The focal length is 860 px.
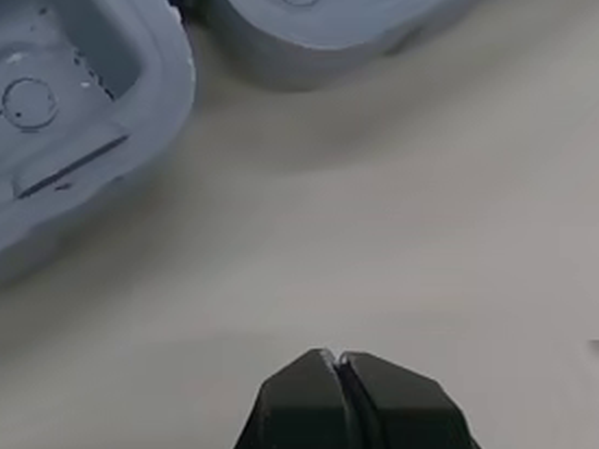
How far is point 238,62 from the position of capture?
13.7 centimetres

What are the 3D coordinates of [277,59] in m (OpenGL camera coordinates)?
(-0.003, 0.024, -0.129)

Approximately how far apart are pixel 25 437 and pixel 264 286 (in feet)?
0.133

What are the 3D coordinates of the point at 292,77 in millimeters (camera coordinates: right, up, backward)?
(-1, 23, -136)

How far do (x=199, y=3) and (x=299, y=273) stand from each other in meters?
0.043

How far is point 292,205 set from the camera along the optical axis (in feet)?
0.435

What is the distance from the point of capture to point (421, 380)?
0.081 meters

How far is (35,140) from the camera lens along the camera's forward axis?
0.121 metres

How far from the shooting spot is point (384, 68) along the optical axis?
5.61 inches

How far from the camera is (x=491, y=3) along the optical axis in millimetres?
151

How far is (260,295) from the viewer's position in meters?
0.127

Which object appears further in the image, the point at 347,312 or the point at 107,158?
the point at 347,312

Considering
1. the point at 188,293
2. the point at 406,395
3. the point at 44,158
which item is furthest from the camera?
the point at 188,293

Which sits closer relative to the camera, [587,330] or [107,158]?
[107,158]

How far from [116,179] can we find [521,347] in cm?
7.0

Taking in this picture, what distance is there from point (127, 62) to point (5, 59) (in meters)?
0.023

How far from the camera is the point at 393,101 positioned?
0.465ft

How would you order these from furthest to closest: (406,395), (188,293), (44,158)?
(188,293), (44,158), (406,395)

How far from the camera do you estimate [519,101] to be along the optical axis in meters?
0.147

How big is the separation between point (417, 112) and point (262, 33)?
0.034m

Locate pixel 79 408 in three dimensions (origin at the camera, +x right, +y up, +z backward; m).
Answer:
(-0.031, -0.026, -0.115)
